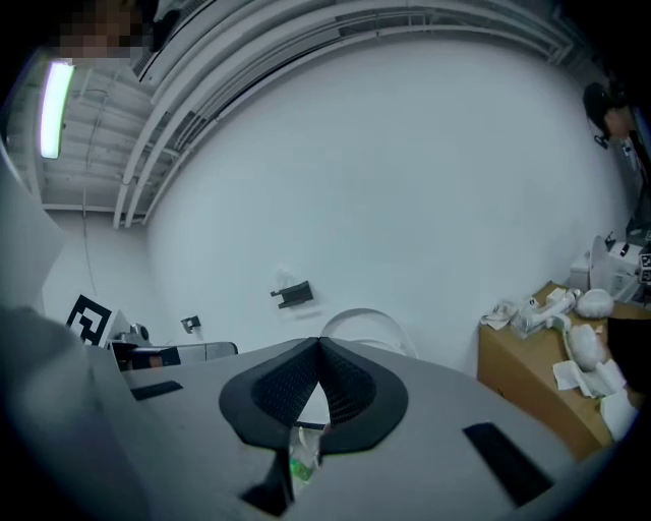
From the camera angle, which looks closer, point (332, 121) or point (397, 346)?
point (397, 346)

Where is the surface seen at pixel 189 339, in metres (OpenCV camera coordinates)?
(-1.324, 0.769, 1.145)

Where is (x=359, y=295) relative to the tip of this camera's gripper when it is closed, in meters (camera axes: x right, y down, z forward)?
(0.165, 0.094, 0.545)

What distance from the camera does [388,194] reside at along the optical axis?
583 mm

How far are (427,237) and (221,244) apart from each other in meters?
1.12

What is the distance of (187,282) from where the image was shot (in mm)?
1043

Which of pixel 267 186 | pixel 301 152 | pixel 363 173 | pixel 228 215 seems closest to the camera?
pixel 363 173

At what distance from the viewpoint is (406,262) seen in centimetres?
58.3

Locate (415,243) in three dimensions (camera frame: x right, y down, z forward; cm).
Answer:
(37.3, -7.4, 56.7)

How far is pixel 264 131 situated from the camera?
2.396ft

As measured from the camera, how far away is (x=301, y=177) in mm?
685

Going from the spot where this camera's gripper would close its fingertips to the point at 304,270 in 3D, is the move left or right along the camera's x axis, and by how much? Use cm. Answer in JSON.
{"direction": "left", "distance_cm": 8.0}

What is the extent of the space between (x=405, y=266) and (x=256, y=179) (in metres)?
0.87

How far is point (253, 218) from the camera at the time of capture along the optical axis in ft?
2.56

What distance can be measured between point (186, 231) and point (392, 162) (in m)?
1.49

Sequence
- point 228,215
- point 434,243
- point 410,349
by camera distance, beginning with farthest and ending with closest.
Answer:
point 228,215
point 434,243
point 410,349

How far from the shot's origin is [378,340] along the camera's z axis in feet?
1.56

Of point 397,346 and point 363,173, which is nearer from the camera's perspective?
point 397,346

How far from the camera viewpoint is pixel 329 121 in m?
0.62

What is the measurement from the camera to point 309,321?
2.400 feet

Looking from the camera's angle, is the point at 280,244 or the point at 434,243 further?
the point at 280,244

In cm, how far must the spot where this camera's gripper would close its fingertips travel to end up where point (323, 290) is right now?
59.5

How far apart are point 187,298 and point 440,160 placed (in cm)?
193.7

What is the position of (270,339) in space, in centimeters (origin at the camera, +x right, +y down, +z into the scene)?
(-31.0, 45.2, 81.8)

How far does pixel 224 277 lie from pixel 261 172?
675 mm

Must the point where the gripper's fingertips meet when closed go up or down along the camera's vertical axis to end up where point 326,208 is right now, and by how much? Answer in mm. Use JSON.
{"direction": "up", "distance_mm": 293}

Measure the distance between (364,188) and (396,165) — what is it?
0.18 m
